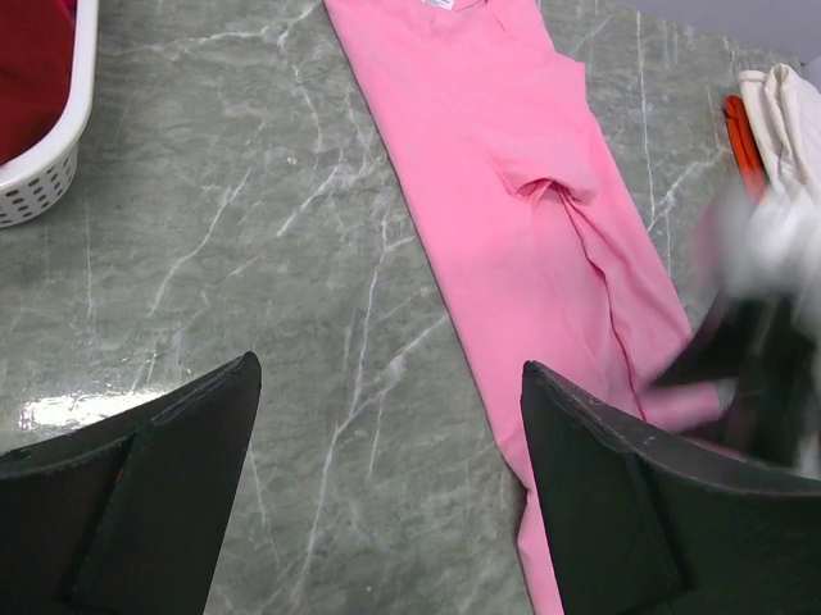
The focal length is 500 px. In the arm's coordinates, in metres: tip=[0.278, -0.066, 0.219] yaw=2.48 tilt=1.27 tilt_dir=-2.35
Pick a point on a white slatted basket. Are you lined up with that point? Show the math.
White slatted basket: pixel (39, 176)
Going straight down, the gripper lands at: (286, 440)
Offset right in the picture ≈ -0.146 m
Offset up in the picture ≈ 0.112 m
Picture right, in the arm's axes = (cos(yaw), sin(yaw)) = (cos(2.48), sin(2.48)) = (-0.789, 0.614)
Picture up, in the arm's axes = (-sin(yaw), cos(yaw)) = (-0.614, -0.789)
Move = offset right × picture right + offset up × picture up = -0.146 × (-0.789, 0.614) + 0.112 × (-0.614, -0.789) = (0.046, -0.178) m
Goal = tip + move = (0.278, -0.066) + (0.046, -0.178) = (0.324, -0.244) m
Length of the move = √(0.046² + (-0.178)²) = 0.184 m
Lined up (within 0.02 m)? 0.184 ≥ 0.02, so no
